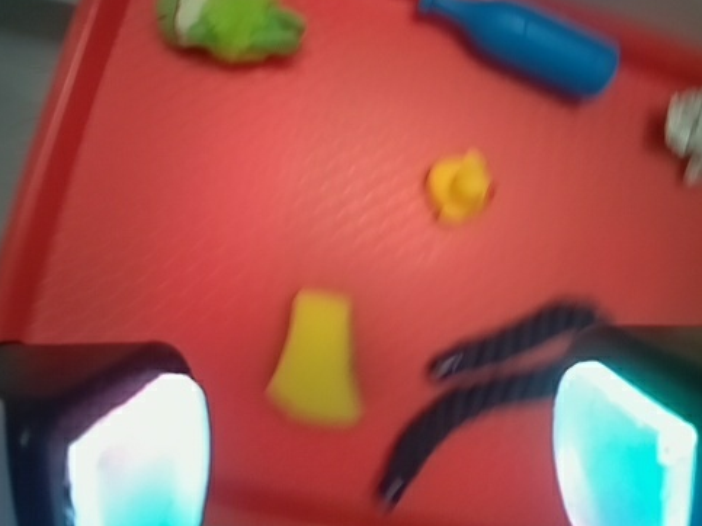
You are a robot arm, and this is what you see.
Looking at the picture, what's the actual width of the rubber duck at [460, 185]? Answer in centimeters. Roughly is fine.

3 centimeters

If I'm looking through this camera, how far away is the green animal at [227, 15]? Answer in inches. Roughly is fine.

9 inches

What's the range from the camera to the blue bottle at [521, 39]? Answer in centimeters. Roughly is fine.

25 centimeters

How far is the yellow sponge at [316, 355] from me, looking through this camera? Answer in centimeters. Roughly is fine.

22 centimeters

